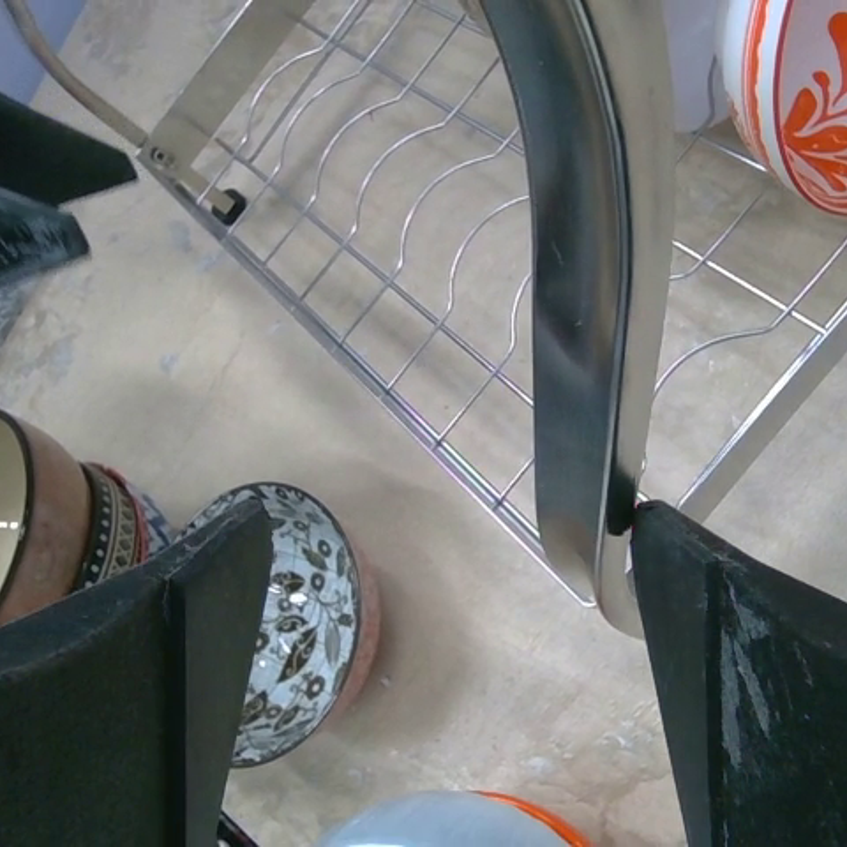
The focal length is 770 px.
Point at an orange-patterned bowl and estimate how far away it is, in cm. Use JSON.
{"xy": [826, 60], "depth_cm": 23.4}
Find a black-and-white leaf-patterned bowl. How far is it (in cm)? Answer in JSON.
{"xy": [322, 609], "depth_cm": 29.5}
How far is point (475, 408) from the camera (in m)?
0.367
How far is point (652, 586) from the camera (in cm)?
13.4
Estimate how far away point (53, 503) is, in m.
0.325
